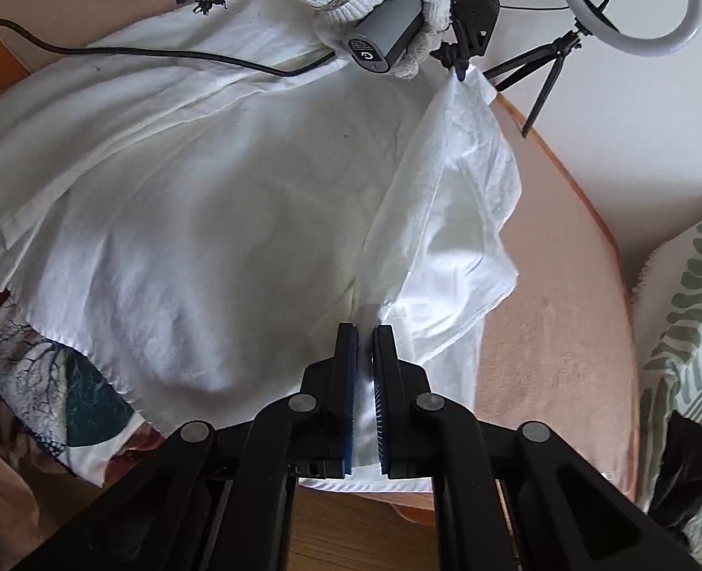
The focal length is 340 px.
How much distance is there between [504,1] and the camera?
15.81 inches

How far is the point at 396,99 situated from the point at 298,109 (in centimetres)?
10.7

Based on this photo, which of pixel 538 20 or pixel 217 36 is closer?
pixel 217 36

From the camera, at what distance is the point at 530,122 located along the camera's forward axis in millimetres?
462

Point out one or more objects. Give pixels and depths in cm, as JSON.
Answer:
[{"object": "peach blanket", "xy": [552, 341], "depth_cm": 26.5}]

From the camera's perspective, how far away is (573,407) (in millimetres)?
247

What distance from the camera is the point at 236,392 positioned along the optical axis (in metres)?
0.12

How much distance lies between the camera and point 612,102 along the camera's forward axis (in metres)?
0.44

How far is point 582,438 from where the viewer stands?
0.788 feet

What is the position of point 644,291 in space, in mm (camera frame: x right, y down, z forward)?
(619, 29, 529)

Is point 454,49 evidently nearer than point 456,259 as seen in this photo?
No

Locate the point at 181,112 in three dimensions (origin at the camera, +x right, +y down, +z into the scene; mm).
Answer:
(-88, -86, 144)

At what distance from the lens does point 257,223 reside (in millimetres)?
152

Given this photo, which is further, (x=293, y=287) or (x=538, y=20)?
(x=538, y=20)

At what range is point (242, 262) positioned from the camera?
0.14 meters

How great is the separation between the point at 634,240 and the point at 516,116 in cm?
43.7

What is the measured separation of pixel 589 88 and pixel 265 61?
604 mm

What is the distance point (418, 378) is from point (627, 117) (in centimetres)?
71.3
